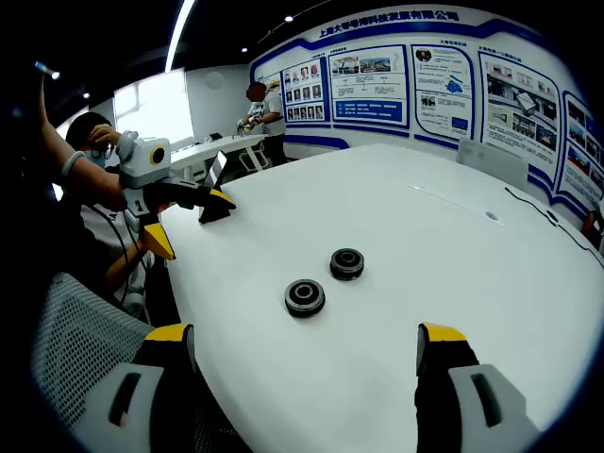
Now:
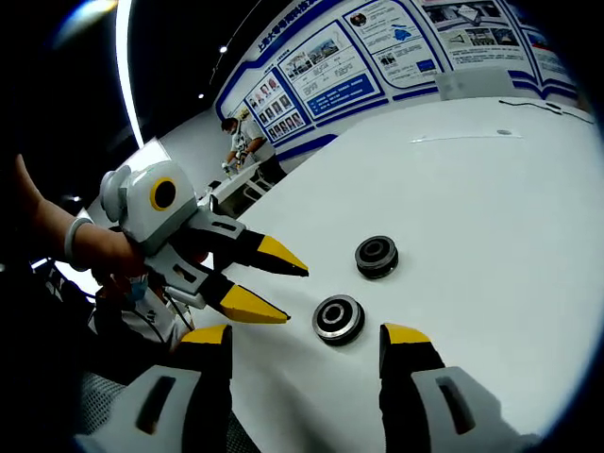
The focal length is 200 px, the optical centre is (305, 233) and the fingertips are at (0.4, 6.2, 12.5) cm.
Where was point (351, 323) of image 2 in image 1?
[314, 303]
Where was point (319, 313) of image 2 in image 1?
[293, 287]
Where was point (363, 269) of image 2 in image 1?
[334, 268]
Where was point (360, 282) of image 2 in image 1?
[328, 277]
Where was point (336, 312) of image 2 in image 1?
[306, 291]
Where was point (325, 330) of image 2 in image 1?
[293, 301]
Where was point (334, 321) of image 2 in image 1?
[303, 297]
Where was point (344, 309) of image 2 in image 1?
[313, 291]
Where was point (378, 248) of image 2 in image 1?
[351, 258]
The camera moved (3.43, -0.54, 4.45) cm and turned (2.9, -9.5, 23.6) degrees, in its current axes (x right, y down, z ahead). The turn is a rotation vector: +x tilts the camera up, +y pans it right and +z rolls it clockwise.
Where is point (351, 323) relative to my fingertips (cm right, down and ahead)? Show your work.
Match in image 1: (314, 303)
Lens distortion: small
Without the rotation = (314, 303) rotated by (-2.9, 9.5, -23.6) degrees = (379, 300)
Shift in x = 379 - 351 = 28 px
Pixels from centre = 379 - 305 = 74 px
Depth = (focal length · move right - pixels from centre · move ahead) / shift = (200 · 3.43 - 74 · 4.45) / 28 = (686 - 329.3) / 28 = 356.7 / 28 = 12.7 cm
Right of the camera ≈ 3.2 cm
Down from the camera ≈ 6.3 cm
Offset = (right, down, depth) - fingertips = (3.2, 6.3, 12.7) - (0.4, 6.2, 12.5) = (2.8, 0.1, 0.2) cm
If I closed now, would that point be between the fingertips? maybe
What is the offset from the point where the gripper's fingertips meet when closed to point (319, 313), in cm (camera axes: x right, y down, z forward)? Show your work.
Match in image 1: (293, 287)
Lens distortion: small
Without the rotation = (293, 287) rotated by (-2.9, 9.5, -23.6) degrees = (351, 292)
Shift in x = 351 - 319 = 32 px
Pixels from centre = 351 - 305 = 46 px
Depth = (focal length · move right - pixels from centre · move ahead) / shift = (200 · 3.43 - 46 · 4.45) / 32 = (686 - 204.7) / 32 = 481.3 / 32 = 15.0 cm
Right of the camera ≈ 1.1 cm
Down from the camera ≈ 6.4 cm
Offset = (right, down, depth) - fingertips = (1.1, 6.4, 15.0) - (0.4, 6.2, 12.5) = (0.7, 0.2, 2.5) cm
If I closed now, would that point be between the fingertips? no
